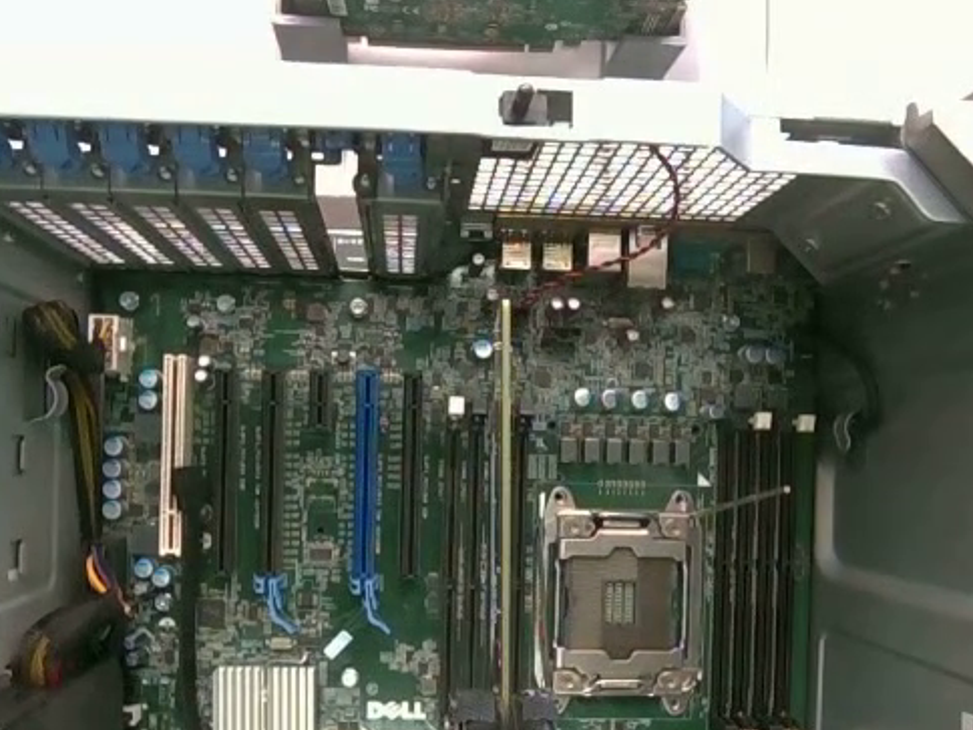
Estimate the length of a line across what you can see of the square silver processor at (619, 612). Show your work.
Real size ≈ 8.2 cm
Edges: (617, 695), (622, 512)
Size in pixels = √((622 - 617)² + (695 - 512)²) = 183 px
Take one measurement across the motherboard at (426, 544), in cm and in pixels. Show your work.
Real size ≈ 30.7 cm
Edges: (129, 562), (809, 521)
Size in pixels = √((809 - 129)² + (562 - 521)²) = 681 px
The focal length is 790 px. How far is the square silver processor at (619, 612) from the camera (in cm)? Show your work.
Depth = focal length · real size / size in pixels = 790 · 8.2 / 183 = 35.4 cm
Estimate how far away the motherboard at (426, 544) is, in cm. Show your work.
Depth = focal length · real size / size in pixels = 790 · 30.7 / 681 = 35.6 cm
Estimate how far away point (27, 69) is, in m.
0.197
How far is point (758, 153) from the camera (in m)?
0.226
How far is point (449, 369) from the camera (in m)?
0.355
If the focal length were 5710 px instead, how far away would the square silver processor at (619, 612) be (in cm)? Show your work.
Depth = focal length · real size / size in pixels = 5710 · 8.2 / 183 = 255.9 cm
